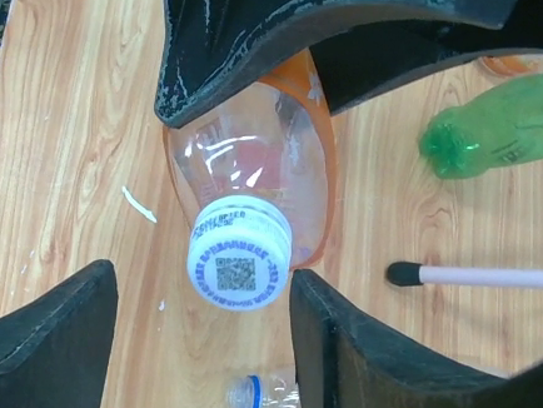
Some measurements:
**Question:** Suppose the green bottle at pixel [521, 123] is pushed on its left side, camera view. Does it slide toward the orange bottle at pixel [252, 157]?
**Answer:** no

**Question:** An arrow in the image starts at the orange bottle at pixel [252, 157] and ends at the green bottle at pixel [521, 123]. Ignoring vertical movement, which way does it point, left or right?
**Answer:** right

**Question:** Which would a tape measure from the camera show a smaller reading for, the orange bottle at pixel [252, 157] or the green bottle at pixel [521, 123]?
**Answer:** the orange bottle

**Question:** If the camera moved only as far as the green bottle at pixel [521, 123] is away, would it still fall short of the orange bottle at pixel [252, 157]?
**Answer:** no

